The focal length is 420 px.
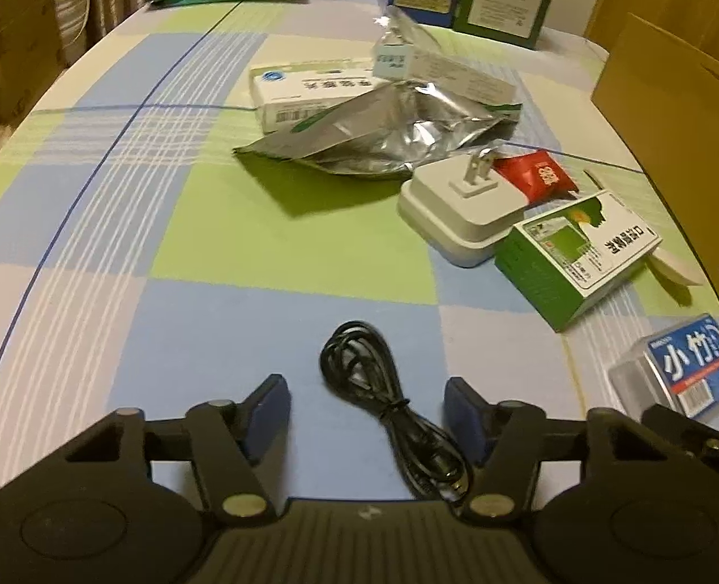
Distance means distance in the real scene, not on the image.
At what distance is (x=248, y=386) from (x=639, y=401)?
186 mm

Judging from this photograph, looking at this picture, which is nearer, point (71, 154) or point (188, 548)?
point (188, 548)

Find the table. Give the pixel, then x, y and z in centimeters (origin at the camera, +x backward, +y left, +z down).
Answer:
(90, 238), at (-20.4, 15.3, -2.9)

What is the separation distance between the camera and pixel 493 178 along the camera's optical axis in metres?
0.237

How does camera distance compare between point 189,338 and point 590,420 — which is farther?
point 189,338

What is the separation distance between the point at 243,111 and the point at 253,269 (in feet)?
0.515

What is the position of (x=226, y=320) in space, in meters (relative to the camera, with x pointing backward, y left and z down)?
(-0.186, 0.061, 0.013)

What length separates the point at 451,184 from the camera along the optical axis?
22.2 cm

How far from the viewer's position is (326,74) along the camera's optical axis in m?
0.295

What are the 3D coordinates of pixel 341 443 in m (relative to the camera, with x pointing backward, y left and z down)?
(-0.159, 0.007, 0.060)

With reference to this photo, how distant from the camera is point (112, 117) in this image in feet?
0.904

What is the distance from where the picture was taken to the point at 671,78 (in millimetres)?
276

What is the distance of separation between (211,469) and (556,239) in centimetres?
19.8

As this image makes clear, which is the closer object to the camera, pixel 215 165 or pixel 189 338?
pixel 189 338

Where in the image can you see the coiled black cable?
(390, 408)

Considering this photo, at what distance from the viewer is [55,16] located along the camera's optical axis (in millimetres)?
816

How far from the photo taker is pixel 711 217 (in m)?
0.253

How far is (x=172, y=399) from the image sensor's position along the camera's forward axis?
160 mm

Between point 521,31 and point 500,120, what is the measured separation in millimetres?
346
